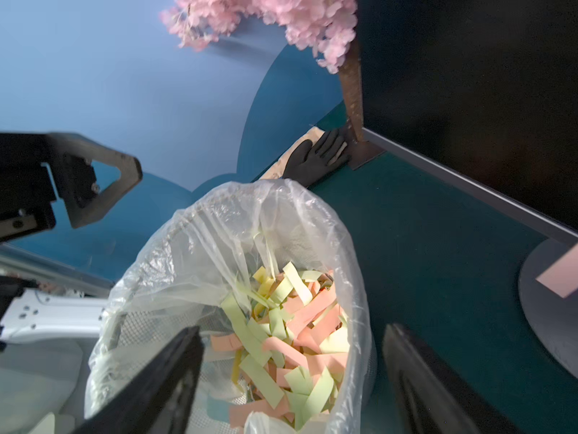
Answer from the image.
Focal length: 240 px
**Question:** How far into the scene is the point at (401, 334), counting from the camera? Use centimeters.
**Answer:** Approx. 9.0 cm

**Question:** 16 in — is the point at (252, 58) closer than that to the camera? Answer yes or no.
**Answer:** No

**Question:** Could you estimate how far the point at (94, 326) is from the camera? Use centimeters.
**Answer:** Approx. 38.0 cm

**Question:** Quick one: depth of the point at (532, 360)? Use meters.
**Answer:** Approx. 0.308 m

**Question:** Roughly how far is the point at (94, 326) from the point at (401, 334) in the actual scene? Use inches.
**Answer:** Approx. 18.1 in

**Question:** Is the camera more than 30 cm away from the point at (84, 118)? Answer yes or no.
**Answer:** Yes

